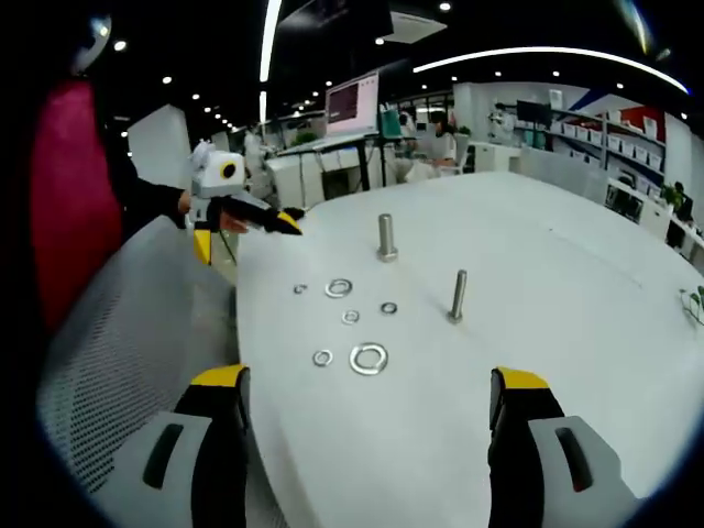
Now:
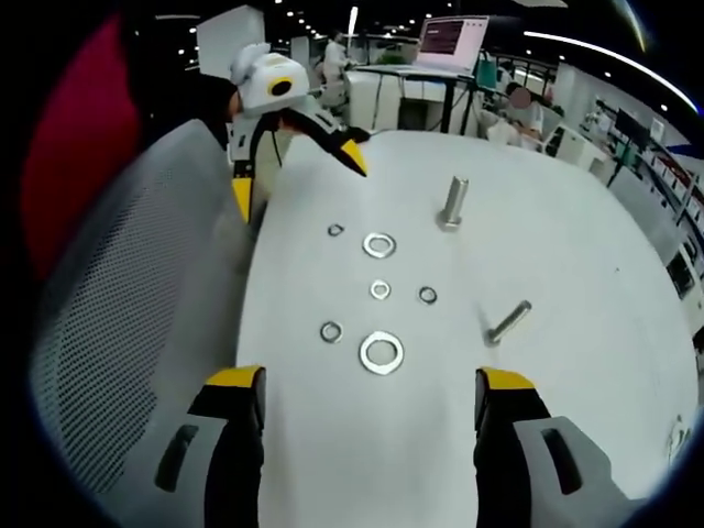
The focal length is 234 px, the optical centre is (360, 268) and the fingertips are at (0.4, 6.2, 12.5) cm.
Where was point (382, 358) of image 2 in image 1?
[371, 362]
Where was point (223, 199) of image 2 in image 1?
[198, 285]
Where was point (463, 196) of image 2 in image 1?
[391, 229]
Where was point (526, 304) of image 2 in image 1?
[462, 271]
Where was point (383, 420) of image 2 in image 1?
[383, 409]
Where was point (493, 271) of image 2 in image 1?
[436, 274]
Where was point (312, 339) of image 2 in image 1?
[308, 368]
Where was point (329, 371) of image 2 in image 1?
[330, 386]
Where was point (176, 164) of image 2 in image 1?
[156, 251]
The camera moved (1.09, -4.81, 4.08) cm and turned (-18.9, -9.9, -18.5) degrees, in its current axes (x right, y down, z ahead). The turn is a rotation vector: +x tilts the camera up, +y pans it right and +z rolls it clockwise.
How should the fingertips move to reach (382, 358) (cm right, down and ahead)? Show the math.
In image 1: (371, 362)
Lens distortion: small
Without the rotation = (371, 362) rotated by (18.9, 9.9, 18.5) degrees = (393, 287)
Shift in y = 287 - 358 = -71 px
Pixels from centre = 287 - 268 = 19 px
Depth = (focal length * move down - pixels from centre * move ahead) / shift = (234 * (-4.81) - 19 * 4.08) / (-71) = (-1125.54 - 77.52) / (-71) = -1203.06 / (-71) = 16.9 cm
Right of the camera ~ 1.7 cm
Down from the camera ~ 6.9 cm
Offset = (right, down, depth) - fingertips = (1.7, 6.9, 16.9) - (0.4, 6.2, 12.5) = (1.3, 0.7, 4.4) cm
Between the fingers? no
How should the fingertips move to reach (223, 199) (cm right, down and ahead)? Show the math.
In image 1: (198, 285)
Lens distortion: too large to triangulate
Depth ~ 24.7 cm
Right of the camera ~ -17.1 cm
Down from the camera ~ -8.7 cm
Offset = (right, down, depth) - fingertips = (-17.1, -8.7, 24.7) - (0.4, 6.2, 12.5) = (-17.5, -14.9, 12.2) cm
Between the fingers? no
